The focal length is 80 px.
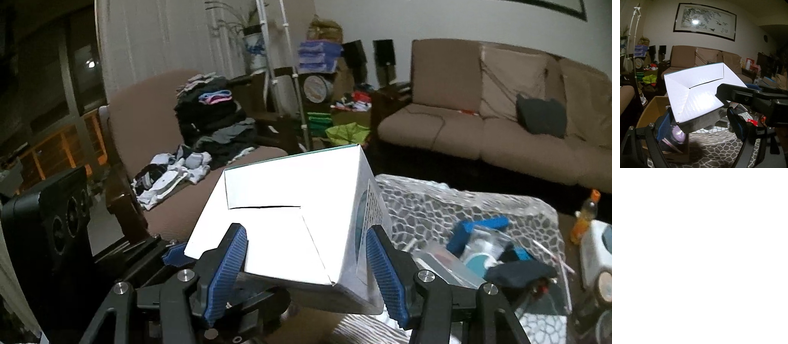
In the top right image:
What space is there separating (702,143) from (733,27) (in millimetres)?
2621

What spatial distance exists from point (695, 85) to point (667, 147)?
316 millimetres

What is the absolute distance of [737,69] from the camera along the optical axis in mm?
1901

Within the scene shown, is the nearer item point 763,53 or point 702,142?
point 702,142

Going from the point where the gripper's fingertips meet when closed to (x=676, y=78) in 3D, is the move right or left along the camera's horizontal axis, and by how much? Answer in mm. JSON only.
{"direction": "left", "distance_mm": 32}

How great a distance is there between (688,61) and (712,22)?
1.319m

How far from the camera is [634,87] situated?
2.185 feet

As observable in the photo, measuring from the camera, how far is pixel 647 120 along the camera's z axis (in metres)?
0.257

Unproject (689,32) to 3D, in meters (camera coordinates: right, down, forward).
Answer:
(-0.350, -1.292, 1.683)

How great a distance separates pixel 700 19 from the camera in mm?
1588

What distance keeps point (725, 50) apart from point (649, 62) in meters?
1.988

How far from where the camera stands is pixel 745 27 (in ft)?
6.074

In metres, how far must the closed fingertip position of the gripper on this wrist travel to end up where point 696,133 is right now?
0.326

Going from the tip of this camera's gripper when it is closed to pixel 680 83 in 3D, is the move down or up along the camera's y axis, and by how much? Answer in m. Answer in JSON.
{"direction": "up", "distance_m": 0.040}

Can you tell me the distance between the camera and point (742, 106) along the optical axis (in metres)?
0.632

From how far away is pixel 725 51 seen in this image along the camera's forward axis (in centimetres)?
204.5

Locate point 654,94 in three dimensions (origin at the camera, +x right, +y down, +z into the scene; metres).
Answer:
(-0.945, 0.190, 1.308)

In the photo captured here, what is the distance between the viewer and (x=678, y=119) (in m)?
0.073

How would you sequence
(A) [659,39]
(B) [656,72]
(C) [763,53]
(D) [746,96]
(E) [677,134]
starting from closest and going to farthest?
(D) [746,96] < (E) [677,134] < (B) [656,72] < (A) [659,39] < (C) [763,53]

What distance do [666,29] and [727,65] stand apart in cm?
181.1

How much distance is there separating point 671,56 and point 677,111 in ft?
6.159

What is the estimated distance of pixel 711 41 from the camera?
1878 mm

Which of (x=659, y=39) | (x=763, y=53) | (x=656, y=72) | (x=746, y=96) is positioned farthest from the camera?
(x=763, y=53)

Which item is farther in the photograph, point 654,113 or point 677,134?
point 654,113

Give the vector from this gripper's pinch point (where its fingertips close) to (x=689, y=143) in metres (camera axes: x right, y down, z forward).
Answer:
(-0.062, 0.243, 0.173)

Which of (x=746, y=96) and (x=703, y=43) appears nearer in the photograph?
(x=746, y=96)

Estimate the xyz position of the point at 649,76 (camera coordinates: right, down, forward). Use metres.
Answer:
(-1.003, -0.143, 1.214)
